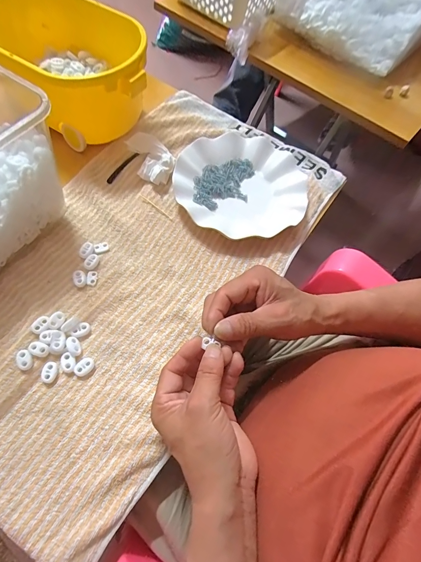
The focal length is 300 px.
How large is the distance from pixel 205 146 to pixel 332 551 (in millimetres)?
475

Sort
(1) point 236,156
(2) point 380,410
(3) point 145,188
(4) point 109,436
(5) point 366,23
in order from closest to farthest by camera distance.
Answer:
(2) point 380,410 → (4) point 109,436 → (3) point 145,188 → (1) point 236,156 → (5) point 366,23

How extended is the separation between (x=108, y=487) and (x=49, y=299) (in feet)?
0.710

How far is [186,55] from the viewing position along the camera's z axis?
156.8cm

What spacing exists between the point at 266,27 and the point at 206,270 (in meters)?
0.549

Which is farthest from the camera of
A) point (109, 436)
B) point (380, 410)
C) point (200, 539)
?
point (109, 436)

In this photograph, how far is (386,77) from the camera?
636mm

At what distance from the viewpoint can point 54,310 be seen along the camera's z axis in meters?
0.328

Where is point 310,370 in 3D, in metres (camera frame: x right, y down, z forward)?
(0.099, 0.092, 0.297)

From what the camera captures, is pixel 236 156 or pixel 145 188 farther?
pixel 236 156

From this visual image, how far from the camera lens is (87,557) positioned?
22.2 cm

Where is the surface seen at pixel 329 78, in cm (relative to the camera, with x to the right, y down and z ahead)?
(22.2, -38.2, 64.8)

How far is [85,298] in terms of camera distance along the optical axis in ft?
1.122

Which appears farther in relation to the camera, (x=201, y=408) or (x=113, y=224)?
(x=113, y=224)

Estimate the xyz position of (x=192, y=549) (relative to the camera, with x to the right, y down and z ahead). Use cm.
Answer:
(-1.3, 19.7, 19.3)

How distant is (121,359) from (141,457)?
0.335ft

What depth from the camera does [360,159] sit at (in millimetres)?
1358

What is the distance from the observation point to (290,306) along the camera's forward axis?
0.284 metres

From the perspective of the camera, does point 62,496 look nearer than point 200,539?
No

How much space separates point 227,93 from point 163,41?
669 mm

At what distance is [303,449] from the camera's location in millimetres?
232

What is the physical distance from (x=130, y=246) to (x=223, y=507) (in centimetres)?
30.2

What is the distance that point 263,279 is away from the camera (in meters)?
0.294
